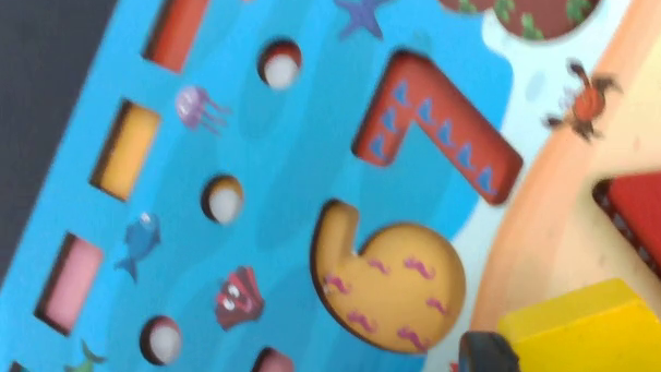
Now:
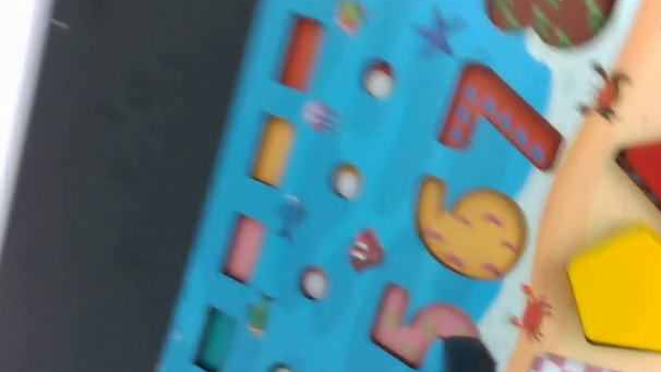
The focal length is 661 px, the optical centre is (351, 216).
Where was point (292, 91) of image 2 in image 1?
[164, 71]
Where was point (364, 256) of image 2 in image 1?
[236, 307]
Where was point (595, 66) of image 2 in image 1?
[572, 66]
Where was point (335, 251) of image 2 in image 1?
[196, 296]
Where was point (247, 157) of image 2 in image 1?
[91, 157]
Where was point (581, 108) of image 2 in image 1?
[550, 121]
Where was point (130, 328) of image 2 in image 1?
out of view
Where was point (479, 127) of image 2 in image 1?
[409, 137]
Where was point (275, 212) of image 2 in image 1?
[119, 235]
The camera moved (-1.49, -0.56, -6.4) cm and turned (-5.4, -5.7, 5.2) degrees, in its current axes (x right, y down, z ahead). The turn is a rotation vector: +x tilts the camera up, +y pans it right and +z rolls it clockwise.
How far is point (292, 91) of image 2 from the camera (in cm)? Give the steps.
Same point in image 1: (164, 71)
Lens distortion: small
Without the rotation = (164, 71) rotated by (5.4, 5.7, -5.2) degrees = (215, 23)
Disparity in x = 215 − 292 = -77 px
Pixels from centre = 215 − 351 = -136 px
Depth = (focal length × move right − pixels from centre × move ahead) ÷ disparity = (661 × (-1.49) − (-136) × (-6.4)) ÷ (-77) = (-984.89 − 870.4) ÷ (-77) = -1855.29 ÷ (-77) = 24.1 cm
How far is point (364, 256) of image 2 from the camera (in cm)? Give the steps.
Same point in image 1: (236, 307)
Lens distortion: small
Without the rotation = (236, 307) rotated by (5.4, 5.7, -5.2) degrees = (309, 250)
Disparity in x = 309 − 364 = -55 px
Pixels from centre = 309 − 351 = -42 px
Depth = (focal length × move right − pixels from centre × move ahead) ÷ disparity = (661 × (-1.49) − (-42) × (-6.4)) ÷ (-55) = (-984.89 − 268.8) ÷ (-55) = -1253.69 ÷ (-55) = 22.8 cm
